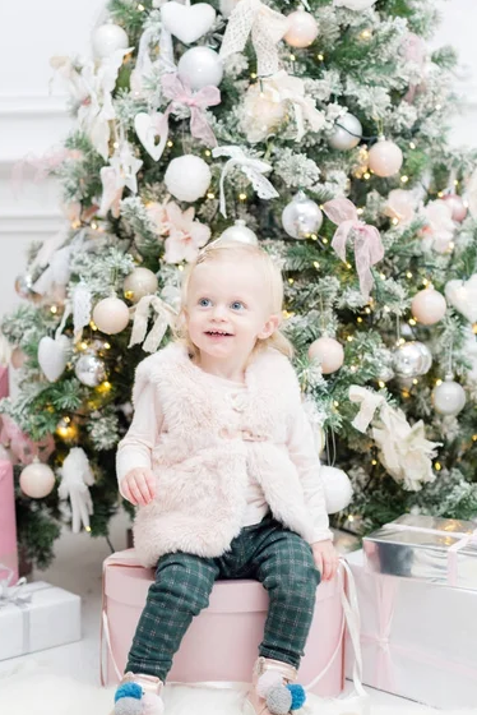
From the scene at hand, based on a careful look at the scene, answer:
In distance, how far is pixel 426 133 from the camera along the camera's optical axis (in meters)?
1.84

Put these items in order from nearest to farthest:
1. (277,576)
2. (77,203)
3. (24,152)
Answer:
(277,576)
(77,203)
(24,152)

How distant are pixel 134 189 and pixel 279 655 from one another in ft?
2.88

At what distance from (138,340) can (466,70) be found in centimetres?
111

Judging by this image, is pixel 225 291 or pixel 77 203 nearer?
pixel 225 291

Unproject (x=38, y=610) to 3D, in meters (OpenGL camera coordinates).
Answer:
(-0.35, -0.44, -1.62)

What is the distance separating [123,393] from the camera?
186 centimetres

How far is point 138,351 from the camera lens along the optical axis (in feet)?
5.98

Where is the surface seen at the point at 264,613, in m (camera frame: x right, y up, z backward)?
(0.04, -0.37, -1.34)

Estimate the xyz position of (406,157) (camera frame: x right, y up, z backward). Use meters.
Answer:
(0.33, 0.39, -1.81)

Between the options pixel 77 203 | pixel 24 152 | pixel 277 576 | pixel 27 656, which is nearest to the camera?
pixel 277 576

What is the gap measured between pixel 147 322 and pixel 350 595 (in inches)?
23.9

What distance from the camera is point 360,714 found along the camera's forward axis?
1.30 metres

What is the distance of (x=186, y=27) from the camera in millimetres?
1675

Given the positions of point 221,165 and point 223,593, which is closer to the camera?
point 223,593

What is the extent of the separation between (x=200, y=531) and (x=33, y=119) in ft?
5.27

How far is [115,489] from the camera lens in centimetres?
192

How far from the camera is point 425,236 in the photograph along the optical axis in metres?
1.80

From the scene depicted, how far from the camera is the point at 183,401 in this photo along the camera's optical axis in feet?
4.69

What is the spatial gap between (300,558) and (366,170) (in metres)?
0.79

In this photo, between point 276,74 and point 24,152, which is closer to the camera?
point 276,74

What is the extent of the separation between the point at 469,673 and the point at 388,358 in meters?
0.56

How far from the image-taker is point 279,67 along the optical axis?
170cm
